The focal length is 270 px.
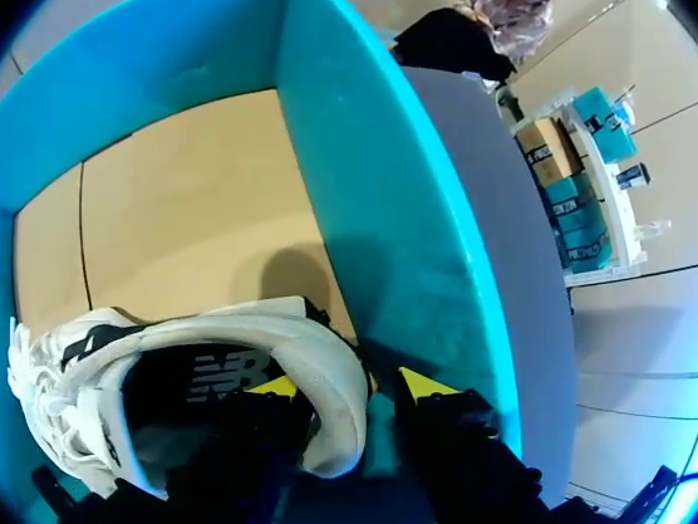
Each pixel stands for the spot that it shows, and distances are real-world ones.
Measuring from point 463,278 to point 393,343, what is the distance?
77 mm

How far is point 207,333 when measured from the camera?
3.60 inches

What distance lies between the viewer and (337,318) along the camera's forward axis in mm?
192

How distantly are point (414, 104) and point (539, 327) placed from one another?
31.3 cm

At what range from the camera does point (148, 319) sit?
0.498ft

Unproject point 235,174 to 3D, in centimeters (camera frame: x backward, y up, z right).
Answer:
(-18.6, 6.9, -8.9)

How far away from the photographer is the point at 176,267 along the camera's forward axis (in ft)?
0.539

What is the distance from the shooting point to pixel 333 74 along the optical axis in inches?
4.08

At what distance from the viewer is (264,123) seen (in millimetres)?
198

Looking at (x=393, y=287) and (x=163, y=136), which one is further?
(x=163, y=136)

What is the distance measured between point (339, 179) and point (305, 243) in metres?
0.069

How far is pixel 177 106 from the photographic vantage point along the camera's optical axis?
0.168m

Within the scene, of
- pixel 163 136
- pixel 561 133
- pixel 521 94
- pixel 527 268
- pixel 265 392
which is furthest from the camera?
pixel 521 94

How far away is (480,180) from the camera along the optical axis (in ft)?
0.869

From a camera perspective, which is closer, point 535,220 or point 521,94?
point 535,220

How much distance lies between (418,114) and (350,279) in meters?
0.116

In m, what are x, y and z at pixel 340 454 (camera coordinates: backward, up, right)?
(-0.068, -0.061, -0.003)

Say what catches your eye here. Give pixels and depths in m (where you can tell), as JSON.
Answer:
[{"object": "shoe", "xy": [188, 342]}, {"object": "box wall", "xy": [363, 190], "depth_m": 0.117}]
